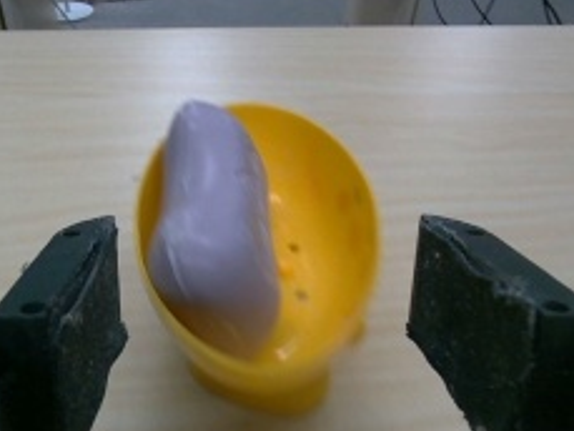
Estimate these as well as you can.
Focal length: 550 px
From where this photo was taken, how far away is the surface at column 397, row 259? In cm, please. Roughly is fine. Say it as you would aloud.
twenty-four centimetres

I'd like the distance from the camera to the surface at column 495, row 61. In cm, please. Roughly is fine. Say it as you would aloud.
forty-two centimetres

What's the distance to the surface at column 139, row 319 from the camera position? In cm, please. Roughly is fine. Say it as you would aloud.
twenty centimetres

